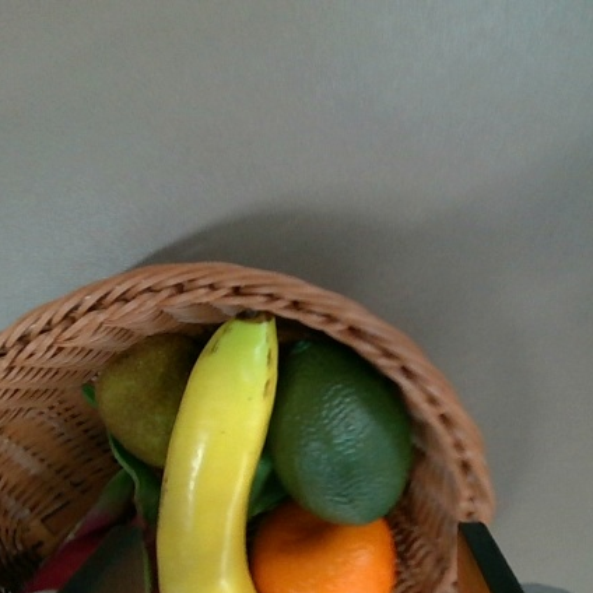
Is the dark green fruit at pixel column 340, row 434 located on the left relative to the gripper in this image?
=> nope
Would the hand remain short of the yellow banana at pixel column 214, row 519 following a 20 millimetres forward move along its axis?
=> yep
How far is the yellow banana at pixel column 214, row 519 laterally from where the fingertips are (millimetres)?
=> It's 38 millimetres left.
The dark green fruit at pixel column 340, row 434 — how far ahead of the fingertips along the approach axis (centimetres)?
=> Still 6.1 centimetres.
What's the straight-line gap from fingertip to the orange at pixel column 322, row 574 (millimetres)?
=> Looks like 95 millimetres.
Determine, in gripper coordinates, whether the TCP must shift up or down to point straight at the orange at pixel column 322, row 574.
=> The gripper should go down.
